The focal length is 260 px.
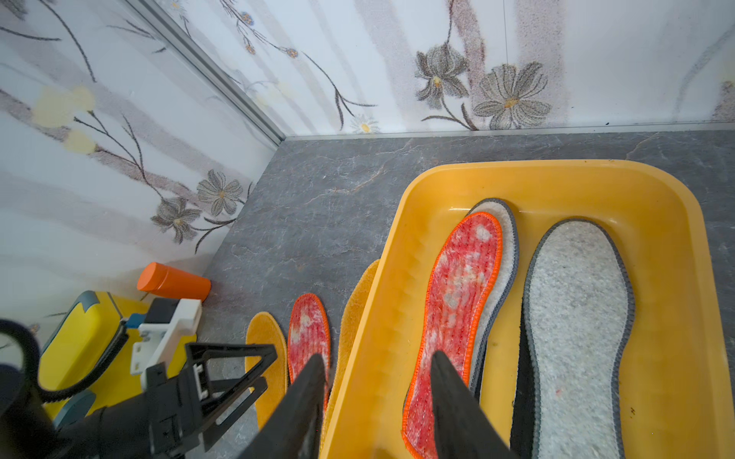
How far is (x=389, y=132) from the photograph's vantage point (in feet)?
1.757

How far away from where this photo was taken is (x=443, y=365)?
0.087m

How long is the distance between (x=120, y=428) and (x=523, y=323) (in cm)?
35.7

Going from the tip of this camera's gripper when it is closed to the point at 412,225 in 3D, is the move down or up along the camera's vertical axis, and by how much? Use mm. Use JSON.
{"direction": "up", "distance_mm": 48}

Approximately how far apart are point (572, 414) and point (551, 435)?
0.91 inches

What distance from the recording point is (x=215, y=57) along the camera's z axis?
0.573 metres

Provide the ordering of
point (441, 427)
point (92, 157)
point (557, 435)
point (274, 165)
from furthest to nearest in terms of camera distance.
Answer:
point (274, 165) > point (92, 157) > point (557, 435) > point (441, 427)

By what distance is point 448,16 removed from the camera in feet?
1.043

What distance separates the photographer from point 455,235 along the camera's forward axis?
31.9 centimetres

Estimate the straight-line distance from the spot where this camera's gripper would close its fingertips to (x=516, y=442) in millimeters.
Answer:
208

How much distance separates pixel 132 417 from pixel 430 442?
252 mm

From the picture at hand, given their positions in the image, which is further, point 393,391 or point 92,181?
point 92,181

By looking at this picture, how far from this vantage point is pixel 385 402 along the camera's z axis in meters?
0.286

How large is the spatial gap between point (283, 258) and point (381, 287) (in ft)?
0.892

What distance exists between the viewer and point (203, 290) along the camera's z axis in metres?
0.549

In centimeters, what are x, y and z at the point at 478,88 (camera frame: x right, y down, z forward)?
(15.3, -18.2, 37.5)

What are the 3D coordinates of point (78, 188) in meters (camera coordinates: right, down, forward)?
(-0.540, -0.059, 0.474)

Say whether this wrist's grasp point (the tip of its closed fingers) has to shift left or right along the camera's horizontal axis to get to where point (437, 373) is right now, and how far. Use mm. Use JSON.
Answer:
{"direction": "right", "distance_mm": 22}

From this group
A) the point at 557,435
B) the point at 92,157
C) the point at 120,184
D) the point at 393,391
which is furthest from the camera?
the point at 120,184

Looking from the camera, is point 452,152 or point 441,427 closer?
point 441,427

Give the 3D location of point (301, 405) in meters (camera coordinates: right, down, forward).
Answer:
(-0.020, 0.048, 0.072)

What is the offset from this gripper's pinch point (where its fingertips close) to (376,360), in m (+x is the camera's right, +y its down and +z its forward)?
(0.004, 0.090, 0.187)

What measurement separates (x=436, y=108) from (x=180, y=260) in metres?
0.654

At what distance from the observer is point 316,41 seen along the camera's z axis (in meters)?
0.431

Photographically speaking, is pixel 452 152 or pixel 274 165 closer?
pixel 452 152

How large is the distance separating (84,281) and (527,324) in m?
0.749

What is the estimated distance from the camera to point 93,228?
0.499 m
